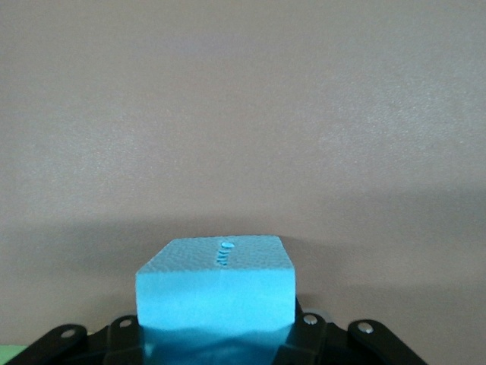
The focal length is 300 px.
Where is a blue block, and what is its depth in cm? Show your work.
Location: (216, 296)
Edge pixels: (137, 301), (294, 299)
Size in pixels = sqrt((294 - 137)^2 + (301 - 299)^2) = 157 px
True size: about 5.3 cm
Depth = focal length * true size / size in pixels = 300 * 5.3 / 157 = 10.1 cm
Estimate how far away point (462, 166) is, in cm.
15.6
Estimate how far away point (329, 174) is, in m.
0.162
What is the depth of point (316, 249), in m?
0.164
